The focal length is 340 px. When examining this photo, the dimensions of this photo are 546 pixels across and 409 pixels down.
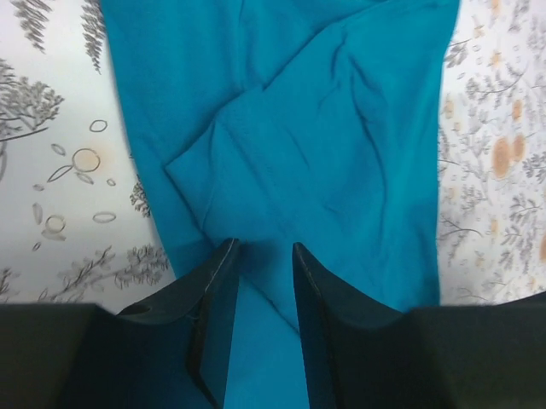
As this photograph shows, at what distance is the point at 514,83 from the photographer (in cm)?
32.3

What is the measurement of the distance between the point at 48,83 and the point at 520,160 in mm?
415

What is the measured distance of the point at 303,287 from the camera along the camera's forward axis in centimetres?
9.2

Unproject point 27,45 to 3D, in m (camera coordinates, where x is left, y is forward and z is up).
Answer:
(0.080, 0.111, 0.055)

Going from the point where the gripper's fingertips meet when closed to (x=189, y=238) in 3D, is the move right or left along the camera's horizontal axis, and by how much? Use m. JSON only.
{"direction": "left", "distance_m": 0.032}

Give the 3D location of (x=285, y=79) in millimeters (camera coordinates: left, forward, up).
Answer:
(-9, 161, 62)

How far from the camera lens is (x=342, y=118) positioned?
0.184 meters

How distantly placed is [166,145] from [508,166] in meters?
0.344

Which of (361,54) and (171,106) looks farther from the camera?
(361,54)

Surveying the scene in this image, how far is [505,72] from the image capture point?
1.012 ft

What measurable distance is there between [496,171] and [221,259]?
314 mm

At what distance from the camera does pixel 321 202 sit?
182 millimetres

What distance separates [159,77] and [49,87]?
0.128ft

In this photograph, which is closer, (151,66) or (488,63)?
(151,66)

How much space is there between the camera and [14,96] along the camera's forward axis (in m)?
0.111

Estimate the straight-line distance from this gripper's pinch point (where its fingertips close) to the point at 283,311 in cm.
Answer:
4.5

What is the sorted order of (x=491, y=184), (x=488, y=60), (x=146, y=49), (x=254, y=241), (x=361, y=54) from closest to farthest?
(x=146, y=49) < (x=254, y=241) < (x=361, y=54) < (x=488, y=60) < (x=491, y=184)

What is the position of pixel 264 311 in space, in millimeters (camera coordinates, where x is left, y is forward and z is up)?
(1, 172, -53)

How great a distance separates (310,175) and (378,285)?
0.087 meters

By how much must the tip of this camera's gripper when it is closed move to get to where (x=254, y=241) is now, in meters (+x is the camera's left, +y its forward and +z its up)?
(0.004, 0.012, 0.002)

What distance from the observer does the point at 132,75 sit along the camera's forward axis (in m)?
0.128

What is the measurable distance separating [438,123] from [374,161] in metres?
0.081

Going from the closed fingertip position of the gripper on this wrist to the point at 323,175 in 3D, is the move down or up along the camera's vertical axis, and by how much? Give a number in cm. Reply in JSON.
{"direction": "up", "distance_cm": 3.5}

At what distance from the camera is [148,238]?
140 millimetres

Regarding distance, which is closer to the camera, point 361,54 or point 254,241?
point 254,241

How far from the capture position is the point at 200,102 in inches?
5.63

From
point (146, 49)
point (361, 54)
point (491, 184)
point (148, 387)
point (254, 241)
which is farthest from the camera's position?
point (491, 184)
